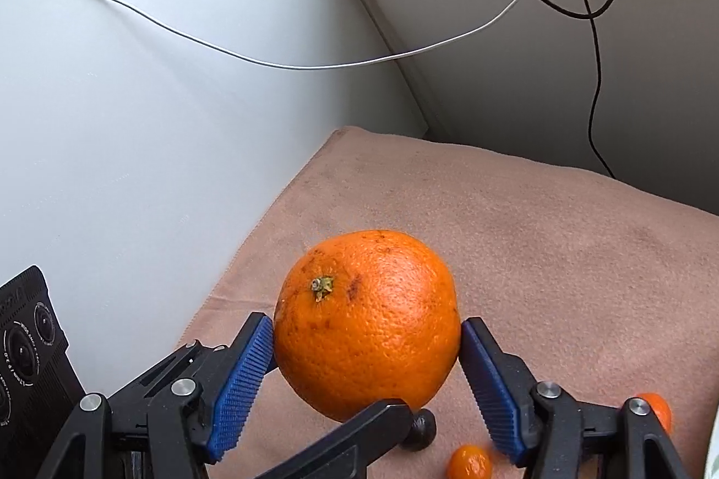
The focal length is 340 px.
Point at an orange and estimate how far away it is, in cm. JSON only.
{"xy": [367, 324], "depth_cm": 10.1}
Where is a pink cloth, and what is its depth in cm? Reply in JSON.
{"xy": [621, 292], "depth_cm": 15.9}
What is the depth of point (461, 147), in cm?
28.7
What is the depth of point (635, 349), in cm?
13.8
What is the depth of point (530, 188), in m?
0.230
